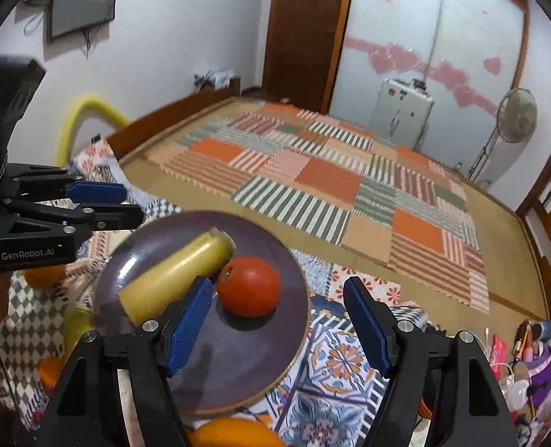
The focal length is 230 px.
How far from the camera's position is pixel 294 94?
232.2 cm

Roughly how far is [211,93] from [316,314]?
3.669 feet

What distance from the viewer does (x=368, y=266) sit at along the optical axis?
1.522 feet

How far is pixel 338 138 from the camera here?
2.918 feet

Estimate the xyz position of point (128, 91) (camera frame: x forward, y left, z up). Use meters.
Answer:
(1.024, 0.916, 0.827)

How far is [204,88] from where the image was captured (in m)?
1.51

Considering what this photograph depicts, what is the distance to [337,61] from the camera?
1.41m

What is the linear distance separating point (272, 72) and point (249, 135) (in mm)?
2012

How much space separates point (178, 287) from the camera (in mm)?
164

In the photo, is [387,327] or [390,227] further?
[390,227]

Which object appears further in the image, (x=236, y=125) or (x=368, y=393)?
(x=236, y=125)

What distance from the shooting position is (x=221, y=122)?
35.19 inches

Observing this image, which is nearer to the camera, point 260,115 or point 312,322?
point 312,322

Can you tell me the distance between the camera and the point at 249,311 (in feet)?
0.53

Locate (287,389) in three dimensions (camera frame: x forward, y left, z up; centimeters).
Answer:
(14.7, -0.9, -13.2)

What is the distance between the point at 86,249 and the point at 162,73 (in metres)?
1.57

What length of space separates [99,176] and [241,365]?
58.8 centimetres
